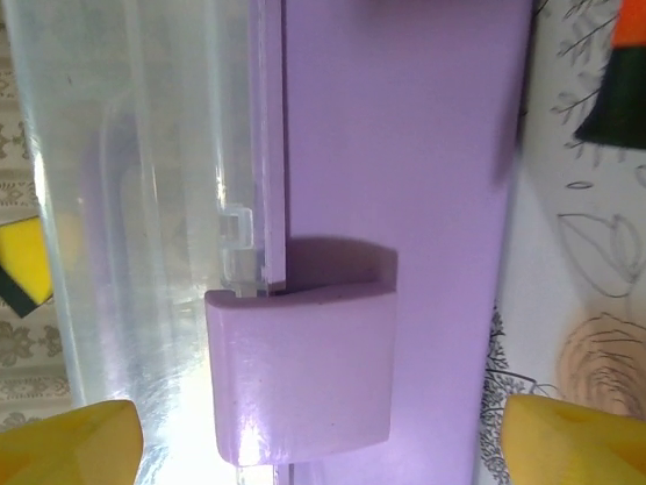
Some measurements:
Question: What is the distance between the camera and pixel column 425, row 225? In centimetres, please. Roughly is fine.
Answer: 12 cm

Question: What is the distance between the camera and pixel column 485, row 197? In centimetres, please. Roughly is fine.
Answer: 12 cm

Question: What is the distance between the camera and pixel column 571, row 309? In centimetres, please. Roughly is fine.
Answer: 11 cm

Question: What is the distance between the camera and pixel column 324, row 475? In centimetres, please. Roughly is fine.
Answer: 14 cm

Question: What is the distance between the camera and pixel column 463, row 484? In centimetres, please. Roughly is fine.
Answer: 15 cm

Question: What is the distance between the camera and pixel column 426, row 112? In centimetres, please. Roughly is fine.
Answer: 11 cm

